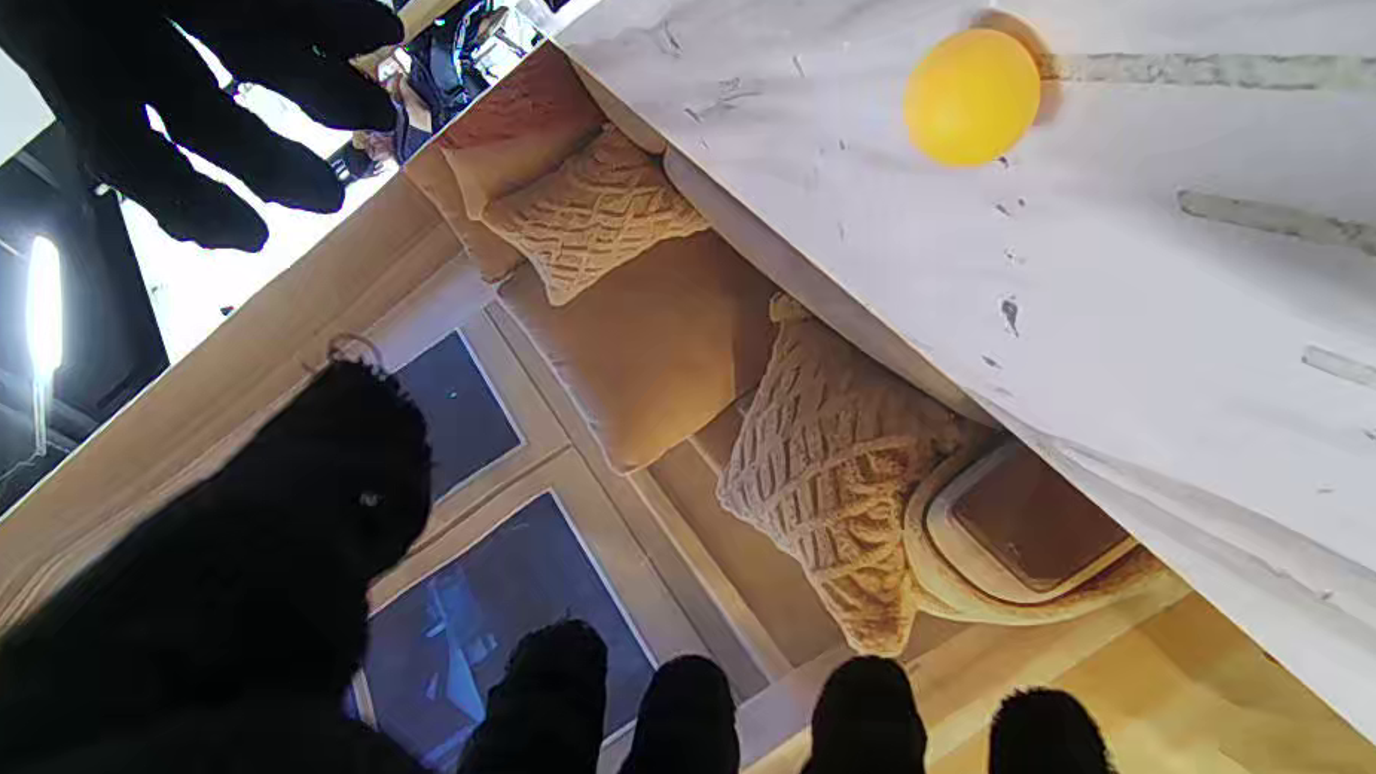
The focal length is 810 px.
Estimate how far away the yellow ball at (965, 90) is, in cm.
24.8
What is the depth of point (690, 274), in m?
0.765
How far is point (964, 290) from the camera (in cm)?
39.4
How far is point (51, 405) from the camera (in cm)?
319.6
